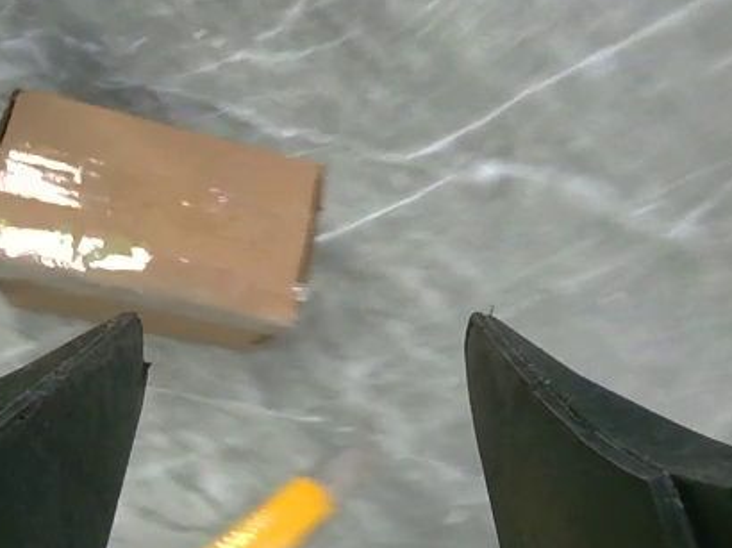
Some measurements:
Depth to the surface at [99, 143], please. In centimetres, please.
23.2cm.
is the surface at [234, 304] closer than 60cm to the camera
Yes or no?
yes
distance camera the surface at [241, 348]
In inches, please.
Depth: 13.0in.
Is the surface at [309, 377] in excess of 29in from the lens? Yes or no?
no
